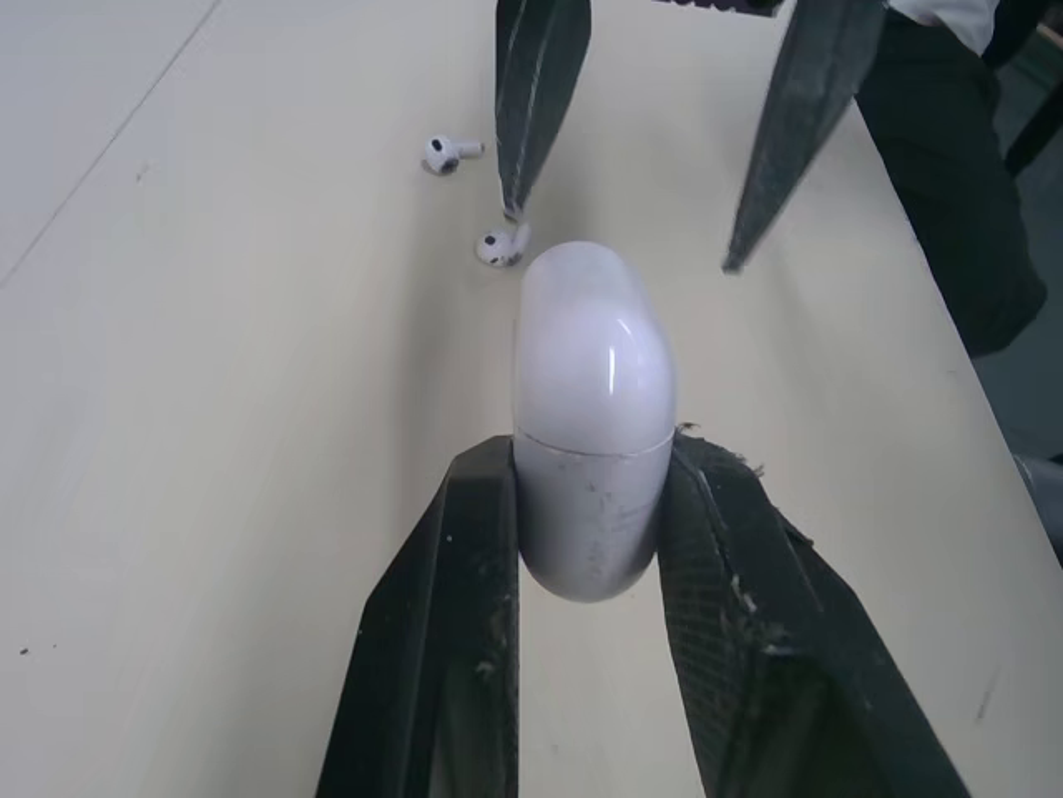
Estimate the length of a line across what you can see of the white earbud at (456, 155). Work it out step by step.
True size ≈ 2.4 cm
Endpoints: (426, 155), (480, 155)
Apparent size = 480 - 426 = 54 px
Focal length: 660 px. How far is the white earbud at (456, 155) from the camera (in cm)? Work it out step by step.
Distance = focal length · true size / apparent size = 660 · 2.4 / 54 = 29.3 cm
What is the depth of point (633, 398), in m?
0.07
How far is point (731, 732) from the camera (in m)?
0.06
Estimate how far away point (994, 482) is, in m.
0.24
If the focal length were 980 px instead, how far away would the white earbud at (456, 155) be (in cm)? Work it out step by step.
Distance = focal length · true size / apparent size = 980 · 2.4 / 54 = 43.6 cm
